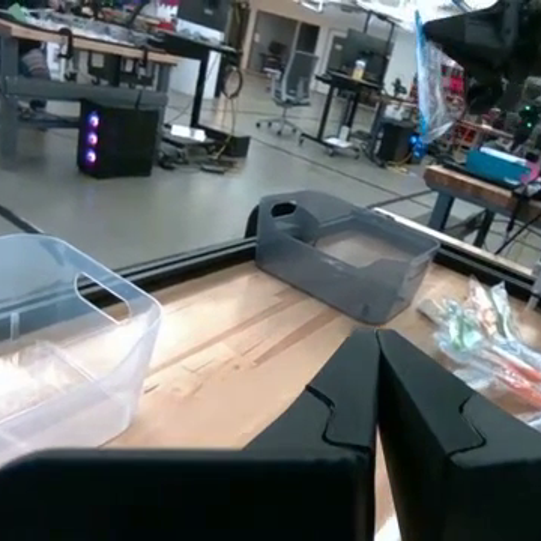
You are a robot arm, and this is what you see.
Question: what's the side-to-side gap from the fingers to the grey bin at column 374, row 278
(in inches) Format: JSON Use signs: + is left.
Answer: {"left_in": -1.4}

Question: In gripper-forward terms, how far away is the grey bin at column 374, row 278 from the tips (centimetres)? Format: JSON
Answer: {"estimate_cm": 38.2}

